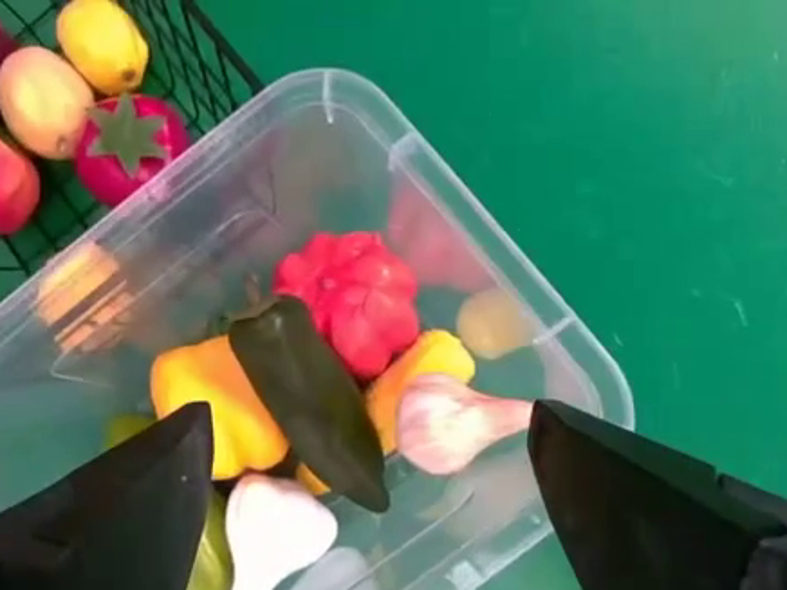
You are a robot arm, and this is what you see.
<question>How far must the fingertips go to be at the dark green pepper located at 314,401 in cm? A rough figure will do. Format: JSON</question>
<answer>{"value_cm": 14}</answer>
